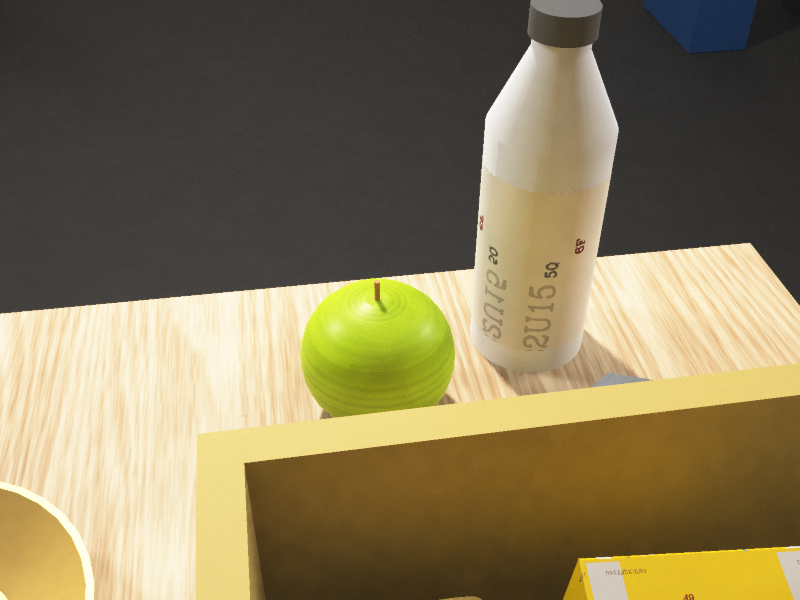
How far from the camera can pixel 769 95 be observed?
207.3 centimetres

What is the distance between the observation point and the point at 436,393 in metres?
0.415

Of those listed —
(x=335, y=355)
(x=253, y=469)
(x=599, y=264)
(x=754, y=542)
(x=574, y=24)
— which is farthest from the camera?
(x=599, y=264)

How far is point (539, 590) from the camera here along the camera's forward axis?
13.33 inches

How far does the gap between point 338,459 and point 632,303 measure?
28.9 cm

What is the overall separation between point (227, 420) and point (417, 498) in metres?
0.177

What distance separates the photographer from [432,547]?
0.310 m

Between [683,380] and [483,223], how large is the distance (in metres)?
0.164

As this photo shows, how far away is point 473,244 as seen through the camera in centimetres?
161.5

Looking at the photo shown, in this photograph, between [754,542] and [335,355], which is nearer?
[754,542]

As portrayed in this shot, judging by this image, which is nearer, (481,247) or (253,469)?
(253,469)

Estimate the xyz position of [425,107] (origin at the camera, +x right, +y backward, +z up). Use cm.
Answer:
(5.7, -201.8, 42.9)

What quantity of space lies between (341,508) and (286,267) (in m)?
1.288

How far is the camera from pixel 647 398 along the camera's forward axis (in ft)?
0.950

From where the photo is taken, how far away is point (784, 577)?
24.8cm

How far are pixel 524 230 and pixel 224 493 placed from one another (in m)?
0.211

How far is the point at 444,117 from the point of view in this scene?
198.2 cm

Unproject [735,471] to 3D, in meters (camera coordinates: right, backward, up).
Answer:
(0.116, -0.312, -0.059)

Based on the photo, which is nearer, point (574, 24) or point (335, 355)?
point (574, 24)

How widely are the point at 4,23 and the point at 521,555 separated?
2453mm

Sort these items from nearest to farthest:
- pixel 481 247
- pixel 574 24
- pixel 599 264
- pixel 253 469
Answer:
pixel 253 469, pixel 574 24, pixel 481 247, pixel 599 264

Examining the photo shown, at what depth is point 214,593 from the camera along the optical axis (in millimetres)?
234

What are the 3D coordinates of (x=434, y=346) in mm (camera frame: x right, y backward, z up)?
(15, -407, -21)
